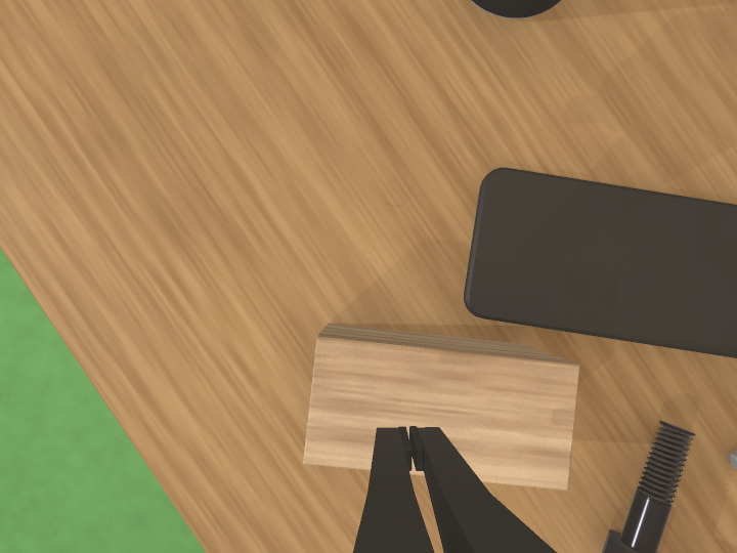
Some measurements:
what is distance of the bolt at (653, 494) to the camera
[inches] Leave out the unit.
8.9
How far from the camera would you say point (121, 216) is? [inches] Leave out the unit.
9.4
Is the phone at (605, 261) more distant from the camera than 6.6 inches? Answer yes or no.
Yes.
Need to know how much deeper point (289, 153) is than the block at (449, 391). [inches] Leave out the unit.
2.6
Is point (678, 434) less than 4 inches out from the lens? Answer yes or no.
No.
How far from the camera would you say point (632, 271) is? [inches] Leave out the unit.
9.3
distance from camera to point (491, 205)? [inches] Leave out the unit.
9.2
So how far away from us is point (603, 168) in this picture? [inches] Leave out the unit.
9.6
